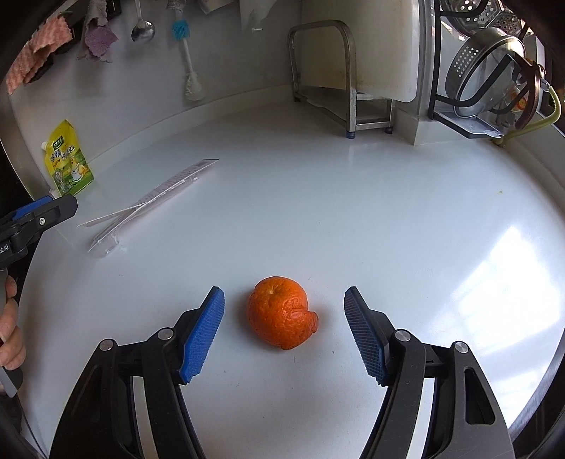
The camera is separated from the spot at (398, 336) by 70 mm.
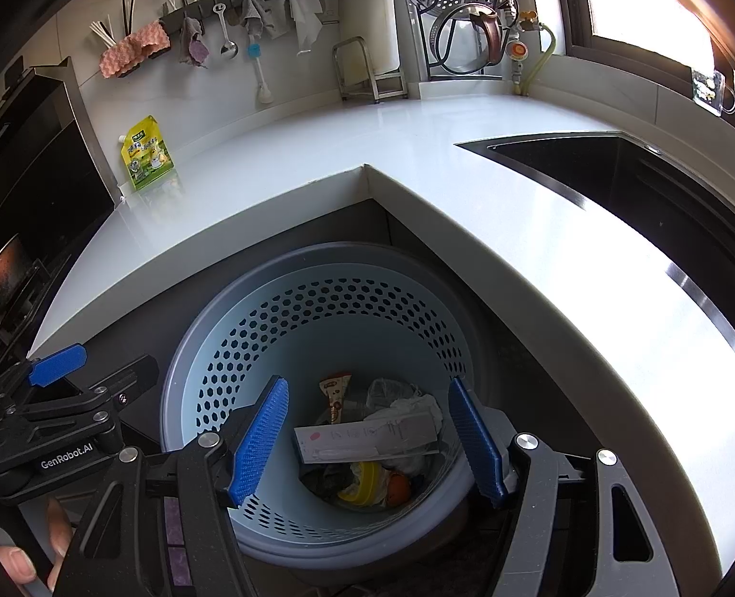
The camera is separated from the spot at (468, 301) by 198 mm.
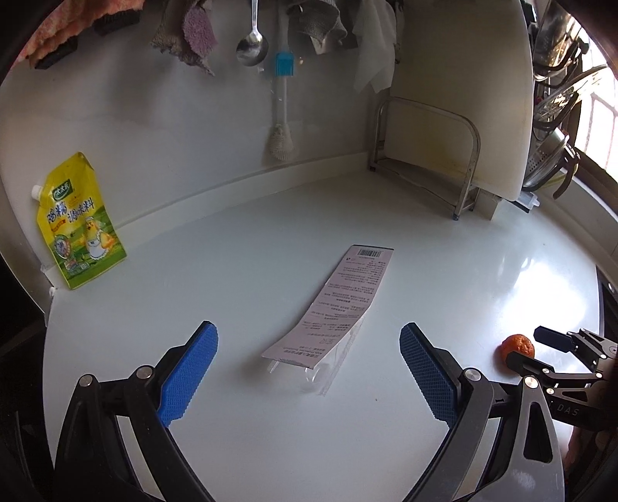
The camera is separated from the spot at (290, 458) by 123 mm.
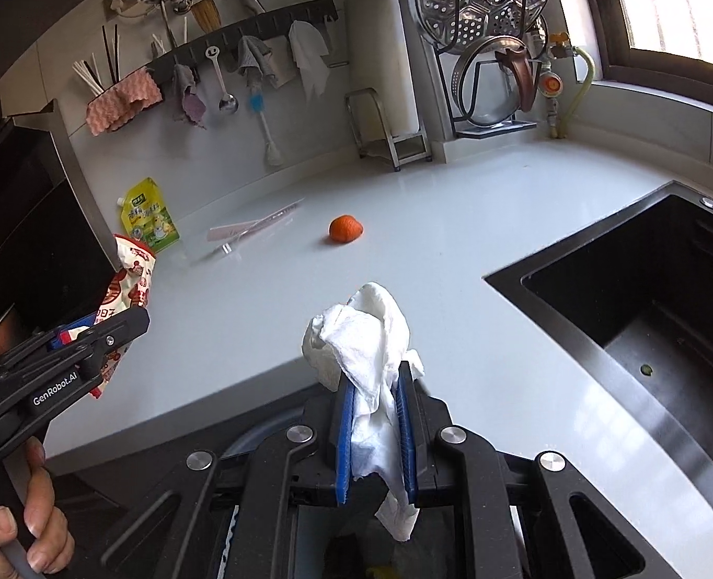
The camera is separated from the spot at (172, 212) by 681 mm.
